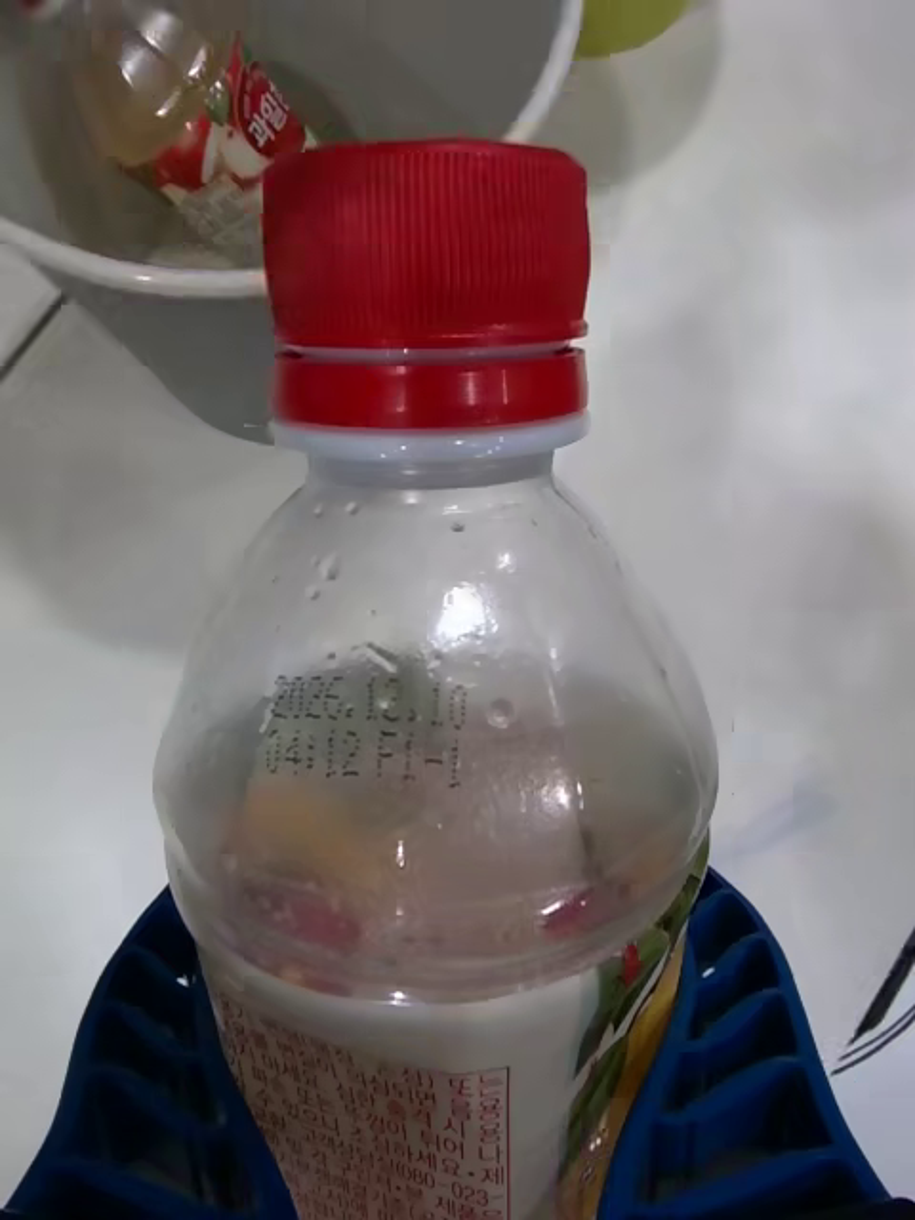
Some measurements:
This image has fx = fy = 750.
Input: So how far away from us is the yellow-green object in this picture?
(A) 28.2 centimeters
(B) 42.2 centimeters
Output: B
